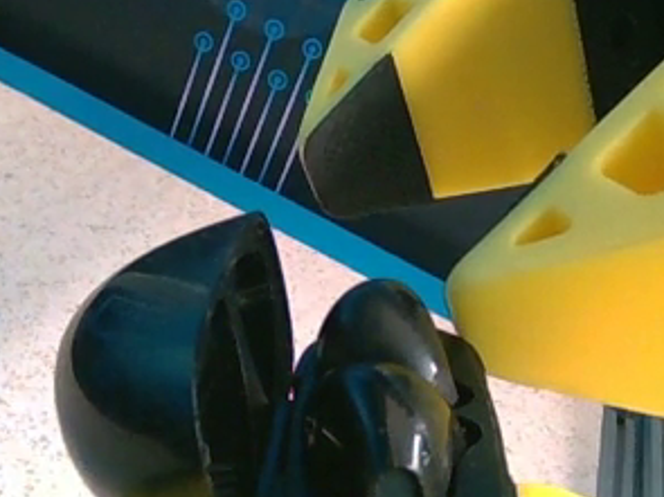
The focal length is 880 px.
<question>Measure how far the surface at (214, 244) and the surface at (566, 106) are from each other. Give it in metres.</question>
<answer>approximately 0.095 m</answer>
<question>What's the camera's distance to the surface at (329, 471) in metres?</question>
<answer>approximately 0.070 m</answer>
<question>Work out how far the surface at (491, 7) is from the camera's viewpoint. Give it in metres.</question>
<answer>approximately 0.143 m</answer>
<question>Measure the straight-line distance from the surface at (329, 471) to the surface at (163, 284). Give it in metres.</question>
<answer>approximately 0.021 m</answer>
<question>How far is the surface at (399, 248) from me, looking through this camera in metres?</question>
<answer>approximately 0.777 m</answer>
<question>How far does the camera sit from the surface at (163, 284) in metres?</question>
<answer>approximately 0.075 m</answer>
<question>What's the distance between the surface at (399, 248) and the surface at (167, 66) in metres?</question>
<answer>approximately 0.262 m</answer>
